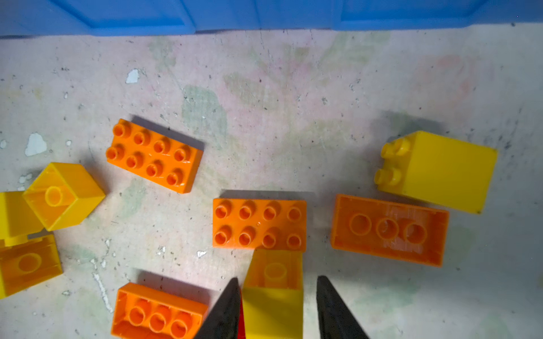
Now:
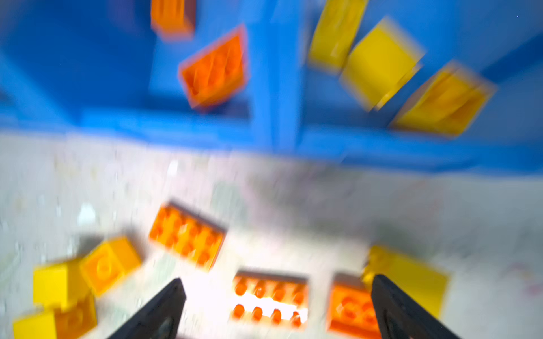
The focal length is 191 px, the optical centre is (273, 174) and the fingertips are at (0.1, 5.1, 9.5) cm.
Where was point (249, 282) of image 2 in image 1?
[233, 203]
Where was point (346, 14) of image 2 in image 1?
out of view
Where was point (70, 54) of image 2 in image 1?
out of view
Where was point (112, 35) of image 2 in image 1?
out of view
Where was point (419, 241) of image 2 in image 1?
[448, 131]
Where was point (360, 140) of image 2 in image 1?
out of view
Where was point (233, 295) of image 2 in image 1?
[214, 219]
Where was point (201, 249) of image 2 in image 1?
[171, 167]
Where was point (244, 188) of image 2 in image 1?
[222, 91]
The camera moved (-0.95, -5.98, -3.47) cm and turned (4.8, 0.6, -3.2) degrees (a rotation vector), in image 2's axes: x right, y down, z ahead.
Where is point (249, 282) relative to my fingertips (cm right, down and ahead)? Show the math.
In image 1: (233, 203)
Lens distortion: small, but non-square pixels can throw off triangulation
Depth ≈ 16.5 cm
Right of the camera ≈ -2.0 cm
Down from the camera ≈ 8.7 cm
From the fingertips = (right, down, depth) - fingertips = (-2.0, 8.7, 16.5) - (0.1, 5.1, 9.5) = (-2.1, 3.6, 7.0) cm
Would closing now pinch that exact spot? no
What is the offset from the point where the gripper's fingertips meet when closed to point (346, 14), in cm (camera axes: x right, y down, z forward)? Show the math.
In image 1: out of view, so can't triangulate
Depth ≈ 15.6 cm
Right of the camera ≈ 6.0 cm
Down from the camera ≈ -12.2 cm
From the fingertips = (right, down, depth) - fingertips = (6.0, -12.2, 15.6) - (0.1, 5.1, 9.5) = (5.9, -17.3, 6.1) cm
Would closing now pinch that exact spot? no
